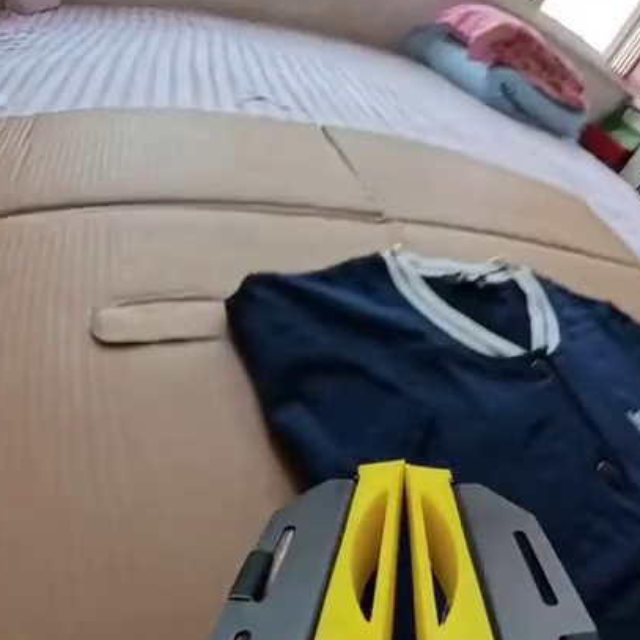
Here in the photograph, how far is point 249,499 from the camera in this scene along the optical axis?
28.9 centimetres

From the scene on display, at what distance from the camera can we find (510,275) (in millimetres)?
632

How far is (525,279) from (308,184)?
0.350m

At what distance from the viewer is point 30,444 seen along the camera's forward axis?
0.904 feet

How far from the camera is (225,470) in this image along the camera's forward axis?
301mm

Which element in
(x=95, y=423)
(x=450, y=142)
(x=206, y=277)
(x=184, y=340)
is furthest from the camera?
(x=450, y=142)

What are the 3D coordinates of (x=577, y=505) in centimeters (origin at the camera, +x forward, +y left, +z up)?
(34.3, -24.3, -16.3)

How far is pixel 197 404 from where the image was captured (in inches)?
13.27

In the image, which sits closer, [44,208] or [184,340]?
[184,340]

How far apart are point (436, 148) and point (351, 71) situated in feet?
2.324

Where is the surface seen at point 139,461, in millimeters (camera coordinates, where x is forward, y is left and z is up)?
(289, 129, -90)

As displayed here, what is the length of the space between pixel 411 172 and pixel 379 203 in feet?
0.613

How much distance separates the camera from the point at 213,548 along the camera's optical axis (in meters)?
0.255

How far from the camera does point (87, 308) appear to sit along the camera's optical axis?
1.259ft

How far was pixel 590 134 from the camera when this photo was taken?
2838mm

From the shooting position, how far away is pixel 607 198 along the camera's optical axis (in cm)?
151.0

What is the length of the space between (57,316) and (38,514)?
185 millimetres

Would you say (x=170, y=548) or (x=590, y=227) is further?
(x=590, y=227)

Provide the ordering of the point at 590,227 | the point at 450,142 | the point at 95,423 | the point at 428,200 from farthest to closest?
the point at 450,142 > the point at 590,227 > the point at 428,200 > the point at 95,423

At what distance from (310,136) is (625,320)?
25.33 inches

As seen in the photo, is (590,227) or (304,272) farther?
(590,227)

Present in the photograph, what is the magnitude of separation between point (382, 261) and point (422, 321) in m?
0.097

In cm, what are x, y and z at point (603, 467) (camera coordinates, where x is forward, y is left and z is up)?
(38.3, -29.7, -13.9)
